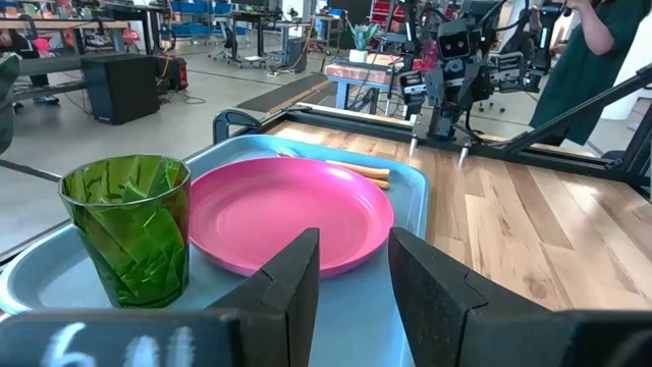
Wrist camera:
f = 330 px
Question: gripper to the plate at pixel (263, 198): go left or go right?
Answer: left

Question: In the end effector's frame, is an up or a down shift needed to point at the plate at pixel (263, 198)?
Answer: down

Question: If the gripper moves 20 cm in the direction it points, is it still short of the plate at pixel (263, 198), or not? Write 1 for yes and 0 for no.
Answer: 1

